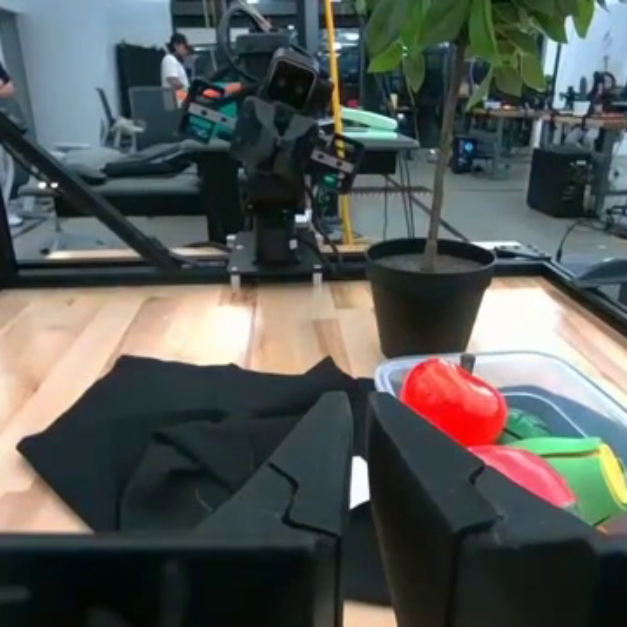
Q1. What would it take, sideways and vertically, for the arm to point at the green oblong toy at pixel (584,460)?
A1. right by 117 mm, down by 99 mm

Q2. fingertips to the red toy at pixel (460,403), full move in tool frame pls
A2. right by 63 mm, down by 81 mm, forward by 151 mm

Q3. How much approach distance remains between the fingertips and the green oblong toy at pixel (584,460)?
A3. 127 mm

